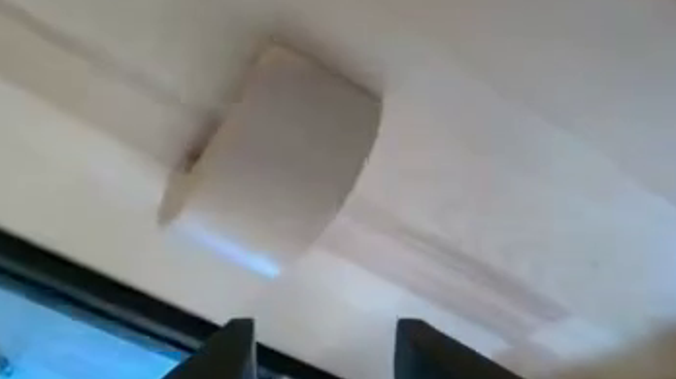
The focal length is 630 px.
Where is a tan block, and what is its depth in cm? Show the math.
Location: (274, 160)
Edges: (216, 252), (336, 73)
Size in the image = √((336 - 216)² + (252 - 73)²) = 216 px
True size ≈ 5.2 cm
Depth = focal length · true size / size in the image = 630 · 5.2 / 216 = 15.2 cm
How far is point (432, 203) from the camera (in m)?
0.182
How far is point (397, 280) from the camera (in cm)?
20.9
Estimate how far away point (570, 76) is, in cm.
14.5
